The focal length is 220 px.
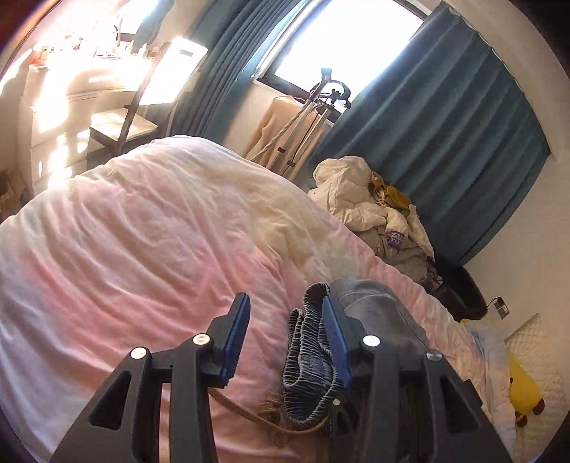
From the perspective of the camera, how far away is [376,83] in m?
1.002

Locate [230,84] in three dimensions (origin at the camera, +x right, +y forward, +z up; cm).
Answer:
(-35.3, 112.0, 103.5)

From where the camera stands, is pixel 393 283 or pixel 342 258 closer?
pixel 342 258

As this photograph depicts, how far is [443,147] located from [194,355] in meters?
1.723

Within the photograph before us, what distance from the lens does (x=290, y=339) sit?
255 millimetres

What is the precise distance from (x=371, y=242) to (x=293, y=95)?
1087 millimetres

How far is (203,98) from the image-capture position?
1.191 m

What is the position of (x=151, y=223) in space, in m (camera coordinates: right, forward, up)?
(-0.171, 0.244, 0.025)

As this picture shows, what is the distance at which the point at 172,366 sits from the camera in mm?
61

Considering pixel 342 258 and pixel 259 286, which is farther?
pixel 342 258

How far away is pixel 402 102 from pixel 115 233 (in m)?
1.570

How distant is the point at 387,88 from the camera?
3.322ft

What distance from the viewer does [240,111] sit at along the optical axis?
1.320 m

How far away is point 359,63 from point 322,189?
1.051 metres

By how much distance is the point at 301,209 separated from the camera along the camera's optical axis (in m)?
0.474

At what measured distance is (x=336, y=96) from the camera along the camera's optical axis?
3.045ft

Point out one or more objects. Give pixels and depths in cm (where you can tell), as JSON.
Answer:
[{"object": "yellow plush toy", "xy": [524, 392]}, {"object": "garment steamer", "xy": [321, 107], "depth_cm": 106.0}, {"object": "pink duvet", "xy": [125, 249], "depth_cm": 20.2}, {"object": "elastic waistband", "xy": [310, 353], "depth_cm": 22.5}]

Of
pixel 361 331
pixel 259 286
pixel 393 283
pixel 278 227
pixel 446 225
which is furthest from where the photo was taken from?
pixel 446 225
